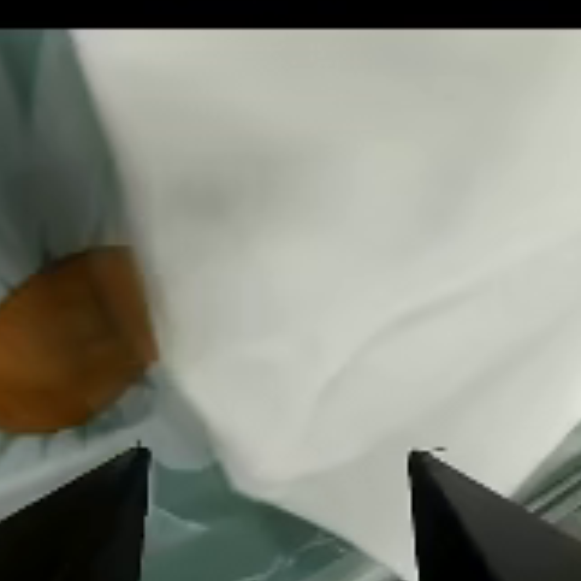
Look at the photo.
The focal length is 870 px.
Which is further into the scene, the surface at (211, 239) or the surface at (366, 279)?
A) the surface at (366, 279) B) the surface at (211, 239)

A) the surface at (366, 279)

Going by depth from the camera, is the surface at (341, 171) the nearer one relative to the surface at (409, 348)?
A) Yes B) No

A) Yes

For this image, determine the depth of the surface at (405, 395).
A) 5 inches B) 15 inches C) 7 inches D) 10 inches

D) 10 inches

i need the depth for the surface at (452, 124)
A) 11 inches B) 8 inches

B) 8 inches

Give the depth of the surface at (63, 474) relative to the camera.
A) 21 inches B) 12 inches C) 36 inches D) 7 inches

D) 7 inches

Distance, the surface at (405, 395) to the surface at (63, 474)?
A) 4 inches B) 2 inches C) 1 inch

A) 4 inches

I'm wondering how far the surface at (341, 171) is from the surface at (409, 348).
A) 6 inches B) 3 inches

B) 3 inches

